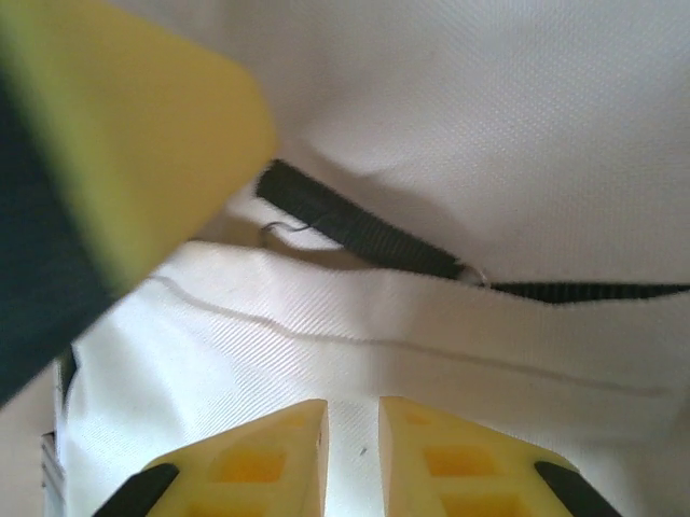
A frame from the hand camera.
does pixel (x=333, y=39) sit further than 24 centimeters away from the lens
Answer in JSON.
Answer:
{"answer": false}
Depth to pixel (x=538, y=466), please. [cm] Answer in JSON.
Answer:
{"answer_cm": 6.1}
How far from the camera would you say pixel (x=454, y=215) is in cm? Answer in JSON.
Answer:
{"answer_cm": 9.4}
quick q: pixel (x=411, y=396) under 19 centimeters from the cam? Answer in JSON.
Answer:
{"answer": true}
